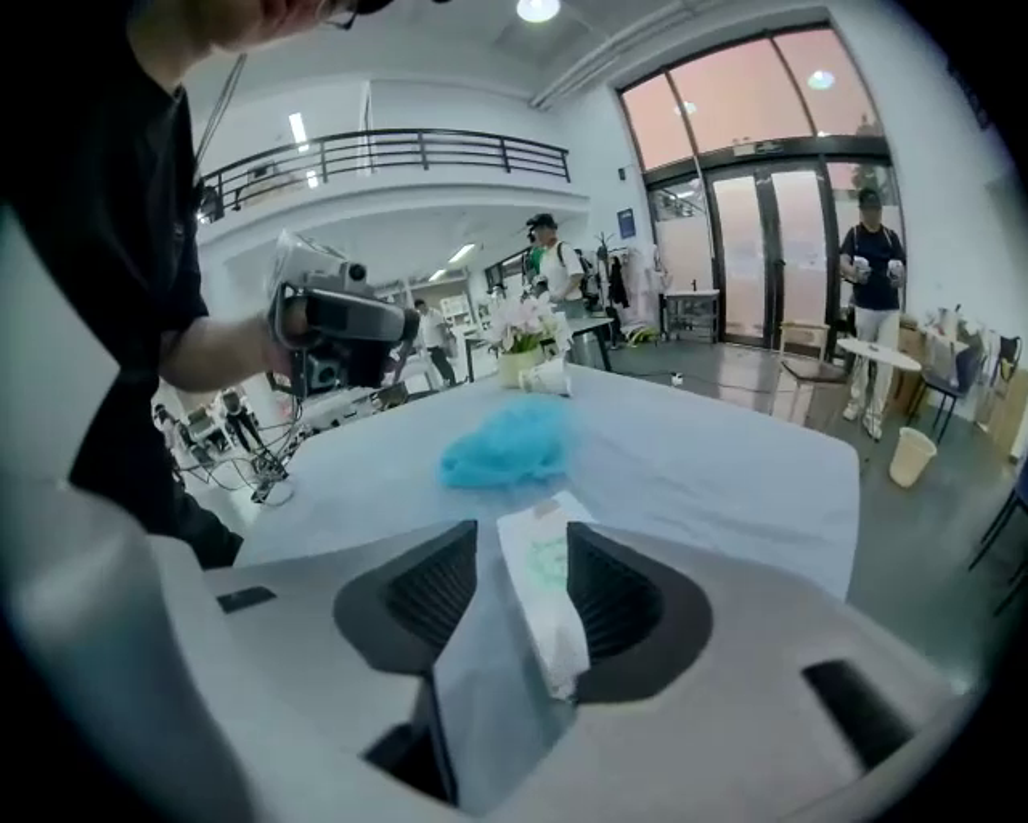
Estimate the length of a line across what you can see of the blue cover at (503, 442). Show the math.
Real span ≈ 13.4 cm
Opposite edges: (452, 442), (567, 442)
Span in pixels = 567 − 452 = 115 px
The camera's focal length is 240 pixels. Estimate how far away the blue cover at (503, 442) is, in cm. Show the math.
Distance from the camera = focal length × real span / span in pixels = 240 × 13.4 / 115 = 28.0 cm
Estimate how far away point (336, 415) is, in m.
2.70
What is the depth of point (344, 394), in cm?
298.1
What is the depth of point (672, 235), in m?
2.85
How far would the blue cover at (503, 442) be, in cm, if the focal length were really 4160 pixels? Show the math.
Distance from the camera = focal length × real span / span in pixels = 4160 × 13.4 / 115 = 484.7 cm
